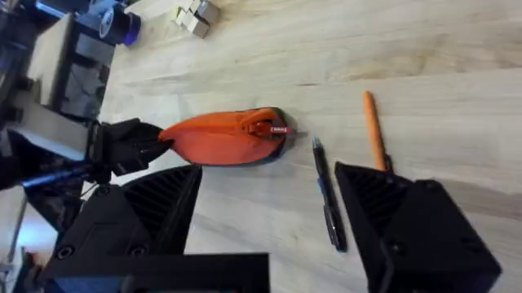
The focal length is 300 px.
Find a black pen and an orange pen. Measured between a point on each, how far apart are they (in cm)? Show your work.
Black pen: at (328, 195), depth ≈ 36.3 cm
Orange pen: at (373, 130), depth ≈ 34.0 cm
Gap in the image plane ≈ 9.2 cm
Depth gap = 36.3 − 34.0 = 2.3 cm
Total distance = √(gap in the image plane² + depth gap²) = √(9.2² + 2.3²) = 9.5 cm
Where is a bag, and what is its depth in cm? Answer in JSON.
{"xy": [220, 138], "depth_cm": 41.9}
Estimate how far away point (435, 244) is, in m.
0.11
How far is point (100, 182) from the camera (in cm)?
46.6
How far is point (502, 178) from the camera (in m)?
0.26
